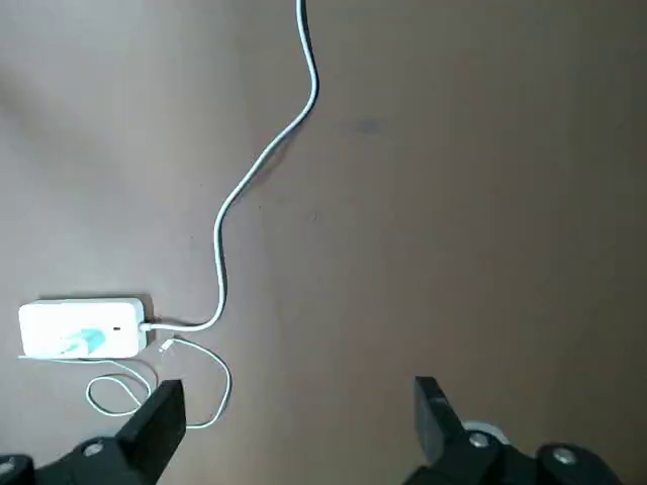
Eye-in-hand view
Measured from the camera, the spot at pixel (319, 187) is 58.8 centimeters away.
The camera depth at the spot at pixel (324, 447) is 64.1 centimeters.
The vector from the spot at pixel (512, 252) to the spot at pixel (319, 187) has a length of 30.8 centimeters.
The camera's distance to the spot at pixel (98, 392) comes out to 63.9 centimeters.
